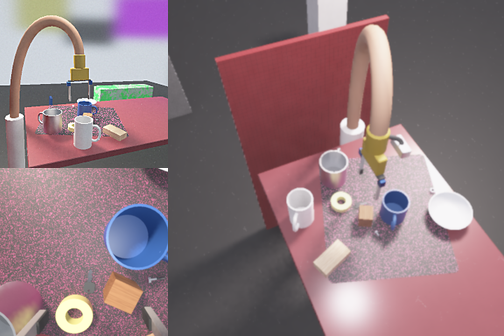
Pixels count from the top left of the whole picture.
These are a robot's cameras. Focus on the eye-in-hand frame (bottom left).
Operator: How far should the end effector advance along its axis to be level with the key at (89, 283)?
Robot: 12.4 cm
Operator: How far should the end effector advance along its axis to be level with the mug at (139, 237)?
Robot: 12.3 cm
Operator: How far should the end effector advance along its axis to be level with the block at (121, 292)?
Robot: 7.9 cm
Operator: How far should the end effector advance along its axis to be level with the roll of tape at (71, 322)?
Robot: 11.5 cm
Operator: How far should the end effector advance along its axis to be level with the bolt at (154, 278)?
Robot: 12.3 cm
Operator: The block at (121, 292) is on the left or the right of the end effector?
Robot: right
